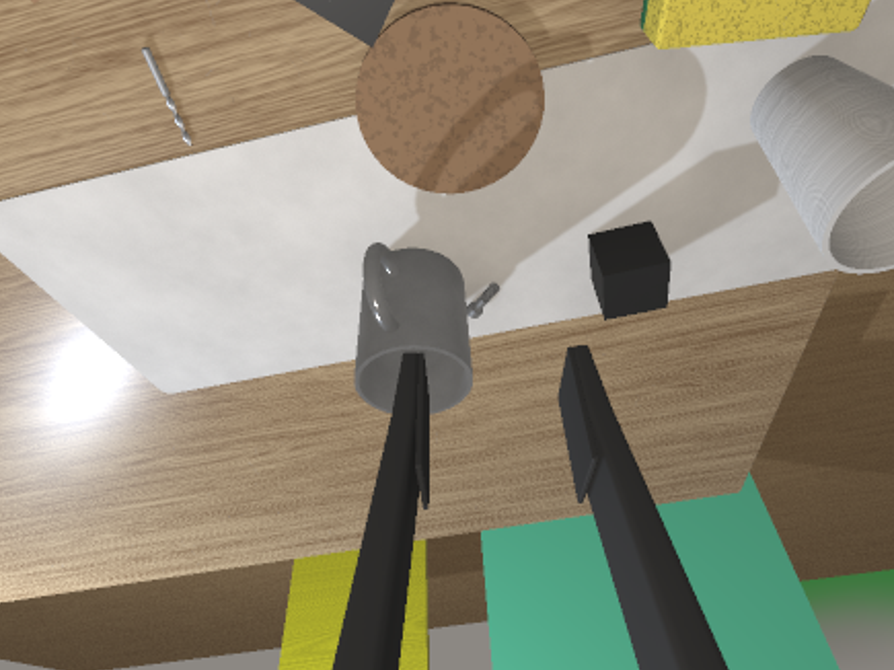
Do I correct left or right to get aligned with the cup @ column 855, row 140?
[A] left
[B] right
B

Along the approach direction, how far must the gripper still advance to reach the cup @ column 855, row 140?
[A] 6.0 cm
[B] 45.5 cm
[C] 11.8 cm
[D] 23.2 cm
C

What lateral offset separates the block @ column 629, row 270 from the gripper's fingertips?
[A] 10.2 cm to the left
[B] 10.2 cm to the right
B

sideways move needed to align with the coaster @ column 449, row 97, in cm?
1.0 cm to the left.

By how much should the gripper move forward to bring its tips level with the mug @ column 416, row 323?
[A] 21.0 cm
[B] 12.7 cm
B

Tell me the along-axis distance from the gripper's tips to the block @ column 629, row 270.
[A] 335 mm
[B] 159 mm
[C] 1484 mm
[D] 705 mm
B

